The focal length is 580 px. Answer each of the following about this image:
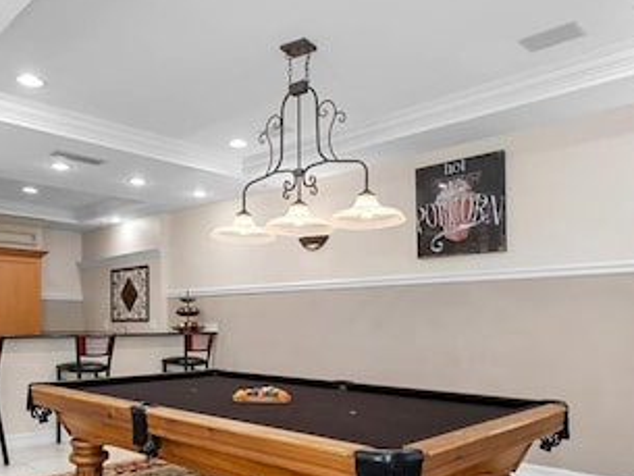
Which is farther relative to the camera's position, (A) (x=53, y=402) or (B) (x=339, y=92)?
(B) (x=339, y=92)

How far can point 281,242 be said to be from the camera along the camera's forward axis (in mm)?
6073

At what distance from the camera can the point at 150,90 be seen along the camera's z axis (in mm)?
4176

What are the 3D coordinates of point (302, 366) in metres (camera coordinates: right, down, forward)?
(-0.15, 1.31, 5.65)

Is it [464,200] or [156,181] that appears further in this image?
[156,181]

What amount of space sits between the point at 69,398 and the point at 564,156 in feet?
12.0

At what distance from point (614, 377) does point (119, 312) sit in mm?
6589

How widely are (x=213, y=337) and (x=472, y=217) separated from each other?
3.37m

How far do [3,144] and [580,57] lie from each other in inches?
168

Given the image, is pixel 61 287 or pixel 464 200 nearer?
pixel 464 200

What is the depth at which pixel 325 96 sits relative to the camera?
4356mm

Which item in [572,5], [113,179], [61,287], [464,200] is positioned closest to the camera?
[572,5]

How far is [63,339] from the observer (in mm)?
5497

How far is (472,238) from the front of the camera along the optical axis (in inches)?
182

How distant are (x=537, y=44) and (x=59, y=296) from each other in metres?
7.83

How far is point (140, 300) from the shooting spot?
309 inches

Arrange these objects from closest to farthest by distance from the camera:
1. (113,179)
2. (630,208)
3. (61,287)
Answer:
(630,208)
(113,179)
(61,287)

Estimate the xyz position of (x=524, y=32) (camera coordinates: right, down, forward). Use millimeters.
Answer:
(1153, -1122, 3447)

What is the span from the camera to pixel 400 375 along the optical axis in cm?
490

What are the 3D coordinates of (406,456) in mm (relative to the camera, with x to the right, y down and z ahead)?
(263, 651, 1652)

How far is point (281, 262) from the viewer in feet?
19.8

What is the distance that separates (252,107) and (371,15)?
150 cm

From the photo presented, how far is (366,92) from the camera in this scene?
13.9 ft
